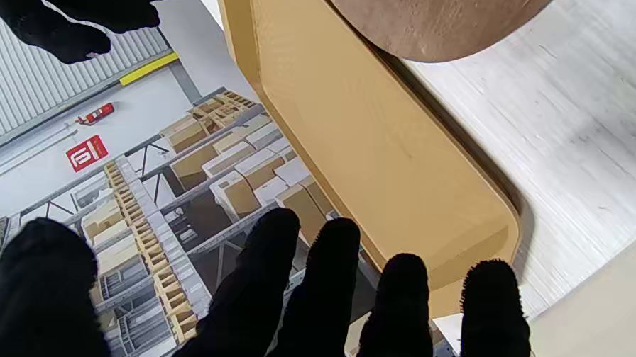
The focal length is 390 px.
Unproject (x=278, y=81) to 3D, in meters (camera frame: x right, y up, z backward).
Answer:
(-0.047, 0.115, -0.465)

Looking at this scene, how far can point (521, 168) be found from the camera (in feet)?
0.715

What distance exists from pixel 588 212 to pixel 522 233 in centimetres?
5.5

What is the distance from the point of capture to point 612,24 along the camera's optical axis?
14.2cm

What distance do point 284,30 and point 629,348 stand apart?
1.173ft

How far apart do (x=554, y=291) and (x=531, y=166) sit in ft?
0.305

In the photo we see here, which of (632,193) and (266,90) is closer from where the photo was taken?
(632,193)

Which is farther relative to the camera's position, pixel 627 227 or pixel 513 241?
pixel 513 241

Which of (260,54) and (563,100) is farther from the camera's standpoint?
(260,54)

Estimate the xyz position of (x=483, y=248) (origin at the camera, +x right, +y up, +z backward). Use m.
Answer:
(0.118, -0.050, -0.274)

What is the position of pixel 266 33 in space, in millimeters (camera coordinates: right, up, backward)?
(-54, 153, -412)

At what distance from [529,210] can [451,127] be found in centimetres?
6.9

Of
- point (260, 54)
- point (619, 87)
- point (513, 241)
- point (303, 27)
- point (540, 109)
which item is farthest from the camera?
point (260, 54)

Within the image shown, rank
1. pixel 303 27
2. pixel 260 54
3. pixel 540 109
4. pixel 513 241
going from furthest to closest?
pixel 260 54 > pixel 303 27 > pixel 513 241 > pixel 540 109

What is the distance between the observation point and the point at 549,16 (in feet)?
0.530

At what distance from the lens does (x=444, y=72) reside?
232 millimetres

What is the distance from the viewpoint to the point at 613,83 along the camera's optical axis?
5.98 inches

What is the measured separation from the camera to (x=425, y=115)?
0.847 ft

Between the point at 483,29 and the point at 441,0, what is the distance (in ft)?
0.090

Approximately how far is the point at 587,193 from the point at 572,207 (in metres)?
0.015

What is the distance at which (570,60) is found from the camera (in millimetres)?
163

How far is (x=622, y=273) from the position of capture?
19.1cm

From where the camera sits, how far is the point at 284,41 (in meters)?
0.388
